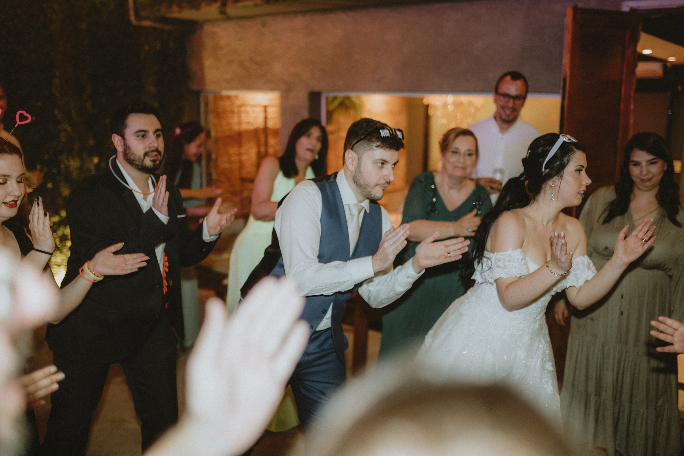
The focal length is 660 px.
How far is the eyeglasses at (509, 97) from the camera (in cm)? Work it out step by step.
Opposite edges: (496, 93), (526, 97)
Real size: about 13.6 cm
Apparent size = sqrt((526 - 496)^2 + (97 - 93)^2) = 30 px
Depth = focal length * real size / apparent size = 660 * 13.6 / 30 = 299.2 cm
